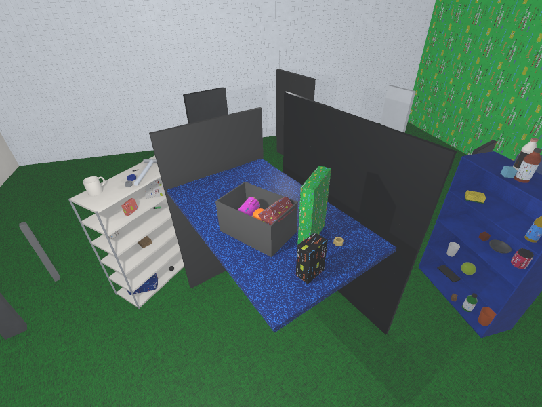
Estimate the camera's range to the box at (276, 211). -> 1.20 meters
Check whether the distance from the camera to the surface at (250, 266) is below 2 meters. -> Yep
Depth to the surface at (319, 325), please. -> 1.93 meters
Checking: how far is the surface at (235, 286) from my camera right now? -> 2.20 meters
